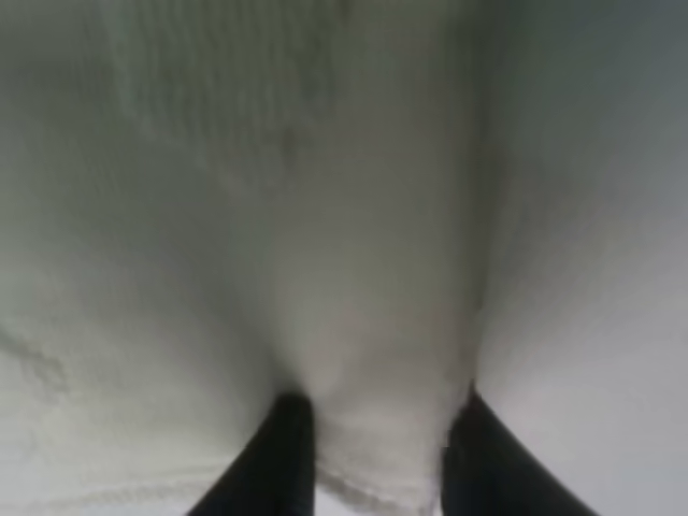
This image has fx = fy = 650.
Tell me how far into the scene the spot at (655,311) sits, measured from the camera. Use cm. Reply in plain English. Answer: About 11.2 cm from the camera.
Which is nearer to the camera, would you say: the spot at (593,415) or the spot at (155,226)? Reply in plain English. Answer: That's the spot at (155,226).
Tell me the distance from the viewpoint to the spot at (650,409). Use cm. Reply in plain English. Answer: Close to 12.5 cm.
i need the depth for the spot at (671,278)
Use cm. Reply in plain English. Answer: It's about 10.8 cm away.
